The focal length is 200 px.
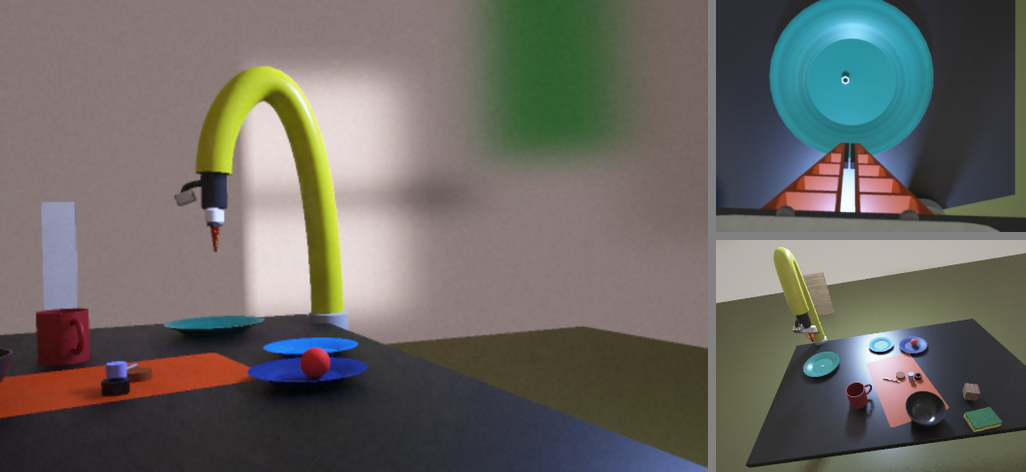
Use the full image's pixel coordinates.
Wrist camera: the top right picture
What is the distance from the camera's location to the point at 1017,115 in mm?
1220

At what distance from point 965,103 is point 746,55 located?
309 millimetres

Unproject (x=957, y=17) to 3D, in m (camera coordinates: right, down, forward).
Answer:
(0.106, -0.122, 0.255)

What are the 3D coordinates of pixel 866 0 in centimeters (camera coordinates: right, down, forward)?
(-0.5, -12.9, 21.9)

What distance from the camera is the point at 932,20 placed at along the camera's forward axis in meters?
0.253

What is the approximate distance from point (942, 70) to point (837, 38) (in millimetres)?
146

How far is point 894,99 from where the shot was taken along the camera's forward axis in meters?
0.277

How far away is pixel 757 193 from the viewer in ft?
1.033

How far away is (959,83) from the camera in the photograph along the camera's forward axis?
0.284 metres

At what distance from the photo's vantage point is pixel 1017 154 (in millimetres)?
1310

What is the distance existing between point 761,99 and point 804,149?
0.317 ft

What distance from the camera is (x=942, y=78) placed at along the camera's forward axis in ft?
0.916

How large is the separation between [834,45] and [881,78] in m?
0.075

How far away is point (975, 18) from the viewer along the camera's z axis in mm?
258

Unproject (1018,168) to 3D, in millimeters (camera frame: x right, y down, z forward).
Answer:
(935, 336, 1347)

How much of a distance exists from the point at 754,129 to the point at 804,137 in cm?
8.2

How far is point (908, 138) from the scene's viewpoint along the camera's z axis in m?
0.306
